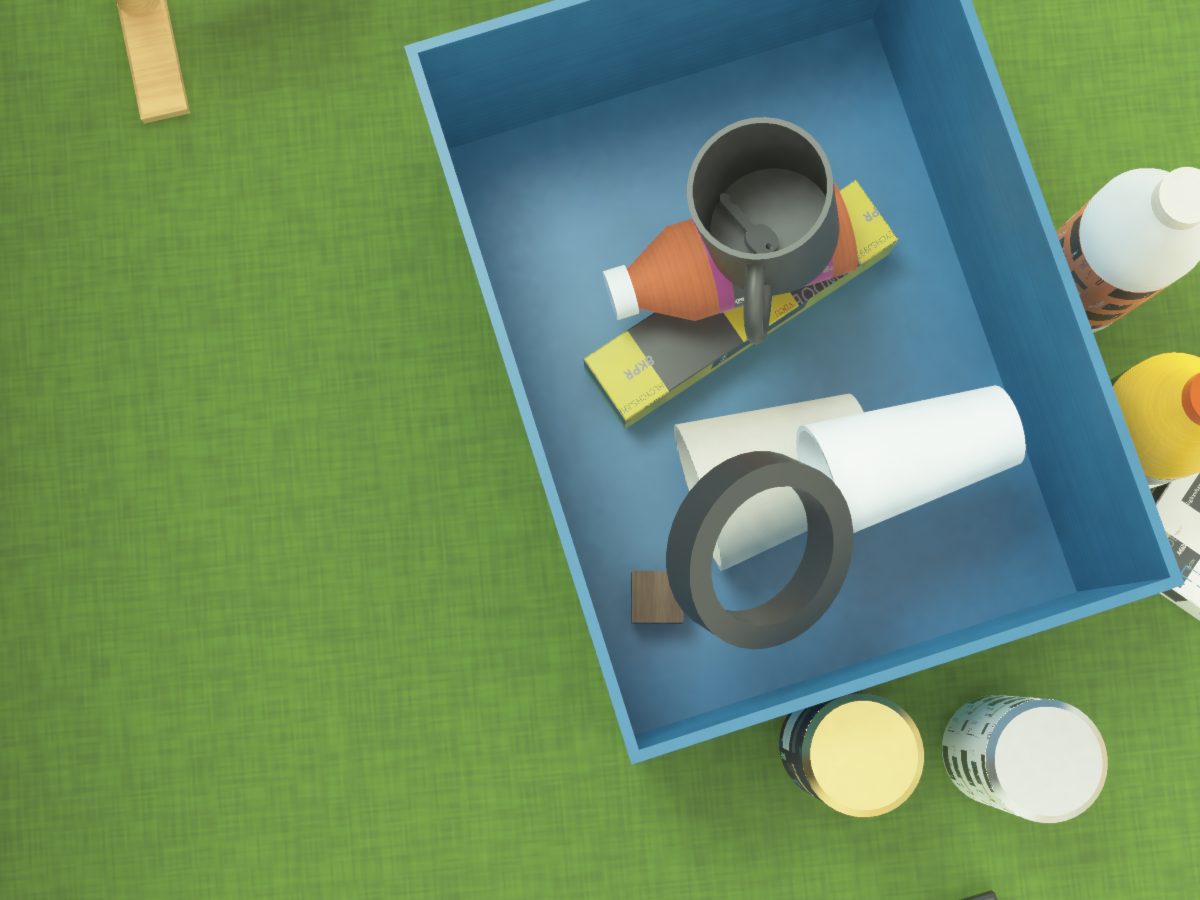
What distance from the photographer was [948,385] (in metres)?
1.024

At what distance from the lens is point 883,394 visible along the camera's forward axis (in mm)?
1023

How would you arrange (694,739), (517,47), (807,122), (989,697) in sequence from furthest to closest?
(807,122) > (989,697) > (517,47) > (694,739)

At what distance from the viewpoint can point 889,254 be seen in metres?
1.035

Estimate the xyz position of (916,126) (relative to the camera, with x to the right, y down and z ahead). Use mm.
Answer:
(201, -205, 1034)

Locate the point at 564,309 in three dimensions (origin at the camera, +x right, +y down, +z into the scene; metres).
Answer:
(-0.022, -0.089, 1.030)

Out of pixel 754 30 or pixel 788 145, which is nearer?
pixel 788 145

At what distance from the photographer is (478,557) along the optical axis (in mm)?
1013

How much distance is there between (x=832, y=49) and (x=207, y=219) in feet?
1.366

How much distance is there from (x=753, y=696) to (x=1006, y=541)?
0.185 m

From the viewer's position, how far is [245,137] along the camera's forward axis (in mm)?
1048

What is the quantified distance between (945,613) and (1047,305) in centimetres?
21.3

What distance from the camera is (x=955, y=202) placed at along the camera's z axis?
1.003 meters

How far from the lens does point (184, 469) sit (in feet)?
3.347

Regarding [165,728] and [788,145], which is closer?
[788,145]

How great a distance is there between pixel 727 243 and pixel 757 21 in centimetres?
15.9

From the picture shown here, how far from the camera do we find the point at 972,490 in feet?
3.331
